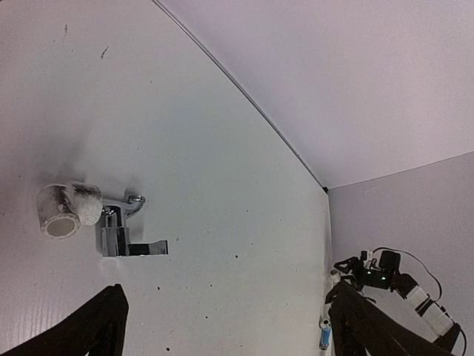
In a horizontally flipped print of this photo, which half, right or left, should you tell a friend to check for the stubby white cylinder fitting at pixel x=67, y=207?
a. left b. right
Answer:
b. right
Could the gripper sweep through the whole right half of the photo and hit the stubby white cylinder fitting?
a. yes b. no
Answer:
b. no
